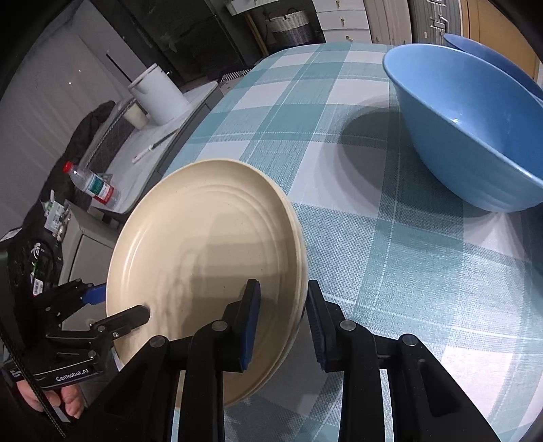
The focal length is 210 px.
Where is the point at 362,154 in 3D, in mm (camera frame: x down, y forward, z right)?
(-71, 164, 73)

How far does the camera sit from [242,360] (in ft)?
0.215

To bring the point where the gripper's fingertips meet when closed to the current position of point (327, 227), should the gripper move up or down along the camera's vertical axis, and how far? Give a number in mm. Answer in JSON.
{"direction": "up", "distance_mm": 42}

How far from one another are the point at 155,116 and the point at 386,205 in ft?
2.571

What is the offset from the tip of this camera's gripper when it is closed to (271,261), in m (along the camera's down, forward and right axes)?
(-0.019, 0.006, -0.007)

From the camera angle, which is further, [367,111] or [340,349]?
[367,111]

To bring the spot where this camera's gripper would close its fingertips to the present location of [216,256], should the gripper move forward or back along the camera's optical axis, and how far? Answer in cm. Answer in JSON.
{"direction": "forward", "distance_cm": 2.2}

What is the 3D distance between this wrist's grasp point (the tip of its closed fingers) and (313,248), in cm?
3.9

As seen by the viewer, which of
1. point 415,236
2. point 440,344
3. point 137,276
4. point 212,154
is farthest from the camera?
point 212,154

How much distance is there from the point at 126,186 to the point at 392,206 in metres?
0.690

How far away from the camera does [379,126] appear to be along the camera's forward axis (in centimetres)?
17.1

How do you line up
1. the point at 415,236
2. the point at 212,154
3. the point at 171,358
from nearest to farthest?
1. the point at 171,358
2. the point at 415,236
3. the point at 212,154

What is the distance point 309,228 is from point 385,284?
0.068 metres

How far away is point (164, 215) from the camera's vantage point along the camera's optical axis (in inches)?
7.16

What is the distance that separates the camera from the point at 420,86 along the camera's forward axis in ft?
0.367

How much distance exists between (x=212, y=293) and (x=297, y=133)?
0.175 m

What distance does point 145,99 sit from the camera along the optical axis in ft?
1.552

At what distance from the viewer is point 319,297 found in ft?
0.329

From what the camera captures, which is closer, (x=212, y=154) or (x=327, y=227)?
(x=327, y=227)

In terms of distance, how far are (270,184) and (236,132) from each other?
15.0 centimetres

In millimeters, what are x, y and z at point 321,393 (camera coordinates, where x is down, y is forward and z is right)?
(103, 105, 27)

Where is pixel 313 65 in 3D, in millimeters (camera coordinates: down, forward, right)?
(-291, 266, 56)

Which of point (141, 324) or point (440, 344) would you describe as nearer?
point (440, 344)

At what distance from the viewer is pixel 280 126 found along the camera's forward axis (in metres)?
0.214

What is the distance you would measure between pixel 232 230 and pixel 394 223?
11.9 cm

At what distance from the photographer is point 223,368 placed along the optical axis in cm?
6.4

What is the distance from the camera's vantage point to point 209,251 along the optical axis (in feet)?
0.510
